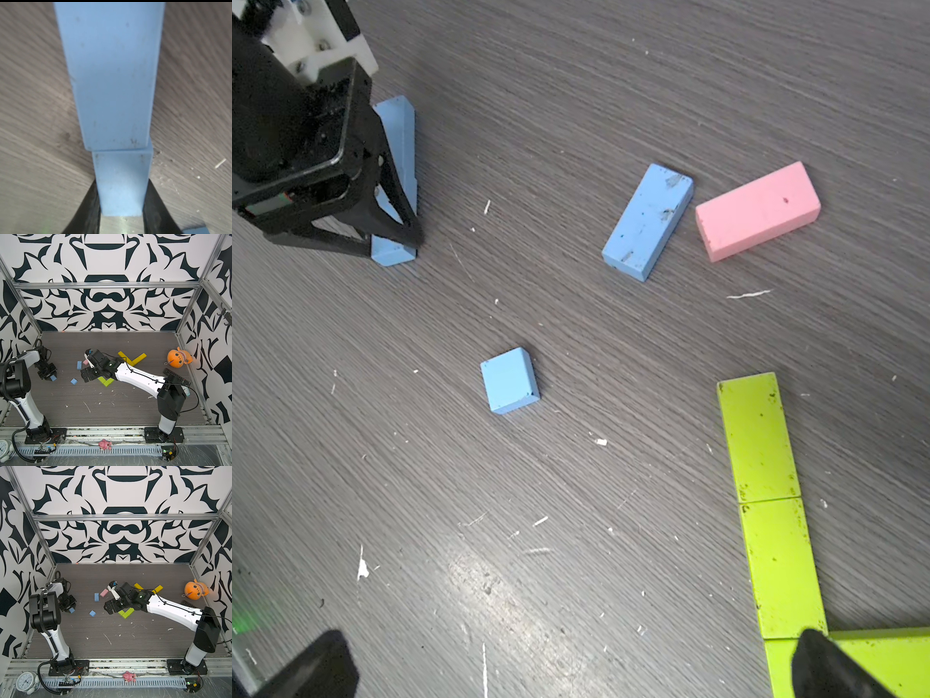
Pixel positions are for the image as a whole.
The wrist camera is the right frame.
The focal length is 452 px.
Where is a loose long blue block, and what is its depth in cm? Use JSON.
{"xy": [647, 220], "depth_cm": 26.8}
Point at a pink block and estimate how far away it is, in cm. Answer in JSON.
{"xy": [757, 209], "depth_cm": 25.0}
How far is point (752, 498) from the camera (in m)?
0.227
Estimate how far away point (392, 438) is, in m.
0.314
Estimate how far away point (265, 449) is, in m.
0.345
